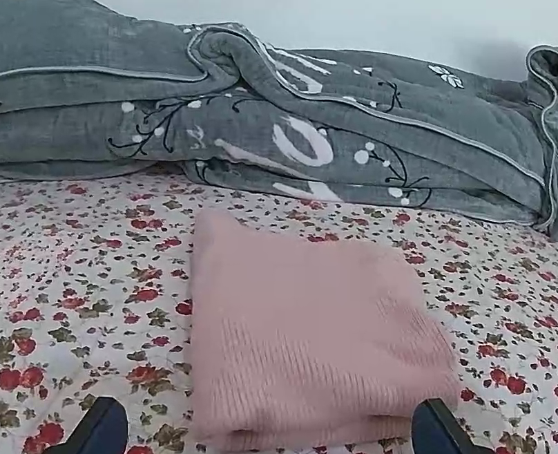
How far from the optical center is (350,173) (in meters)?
0.642

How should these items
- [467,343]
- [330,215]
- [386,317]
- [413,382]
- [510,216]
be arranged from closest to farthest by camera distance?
[413,382] → [386,317] → [467,343] → [330,215] → [510,216]

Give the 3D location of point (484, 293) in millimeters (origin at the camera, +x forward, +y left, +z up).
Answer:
(469, -249, -73)

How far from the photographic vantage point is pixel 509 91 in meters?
0.857

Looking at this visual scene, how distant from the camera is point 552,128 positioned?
649mm

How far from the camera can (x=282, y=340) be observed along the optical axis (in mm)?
286

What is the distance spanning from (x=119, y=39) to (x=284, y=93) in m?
0.281

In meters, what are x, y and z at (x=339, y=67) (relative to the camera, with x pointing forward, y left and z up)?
(0.761, -0.113, 0.304)

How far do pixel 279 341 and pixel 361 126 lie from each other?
44.1 centimetres

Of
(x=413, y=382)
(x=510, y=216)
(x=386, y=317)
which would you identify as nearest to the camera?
(x=413, y=382)

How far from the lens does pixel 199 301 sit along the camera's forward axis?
33.3cm

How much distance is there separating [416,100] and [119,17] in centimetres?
53.1

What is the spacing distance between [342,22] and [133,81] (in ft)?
1.638

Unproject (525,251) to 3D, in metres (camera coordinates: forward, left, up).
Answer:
(0.603, -0.395, -0.027)

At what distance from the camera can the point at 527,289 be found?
0.493 meters

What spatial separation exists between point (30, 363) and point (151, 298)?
138 mm

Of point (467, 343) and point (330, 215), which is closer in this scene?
point (467, 343)

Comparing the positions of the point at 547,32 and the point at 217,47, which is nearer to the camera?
the point at 217,47

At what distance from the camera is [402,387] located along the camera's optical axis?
26.0cm

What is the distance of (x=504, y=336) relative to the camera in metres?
0.393

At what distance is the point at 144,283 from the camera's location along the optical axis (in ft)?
1.373

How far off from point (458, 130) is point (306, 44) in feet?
1.332
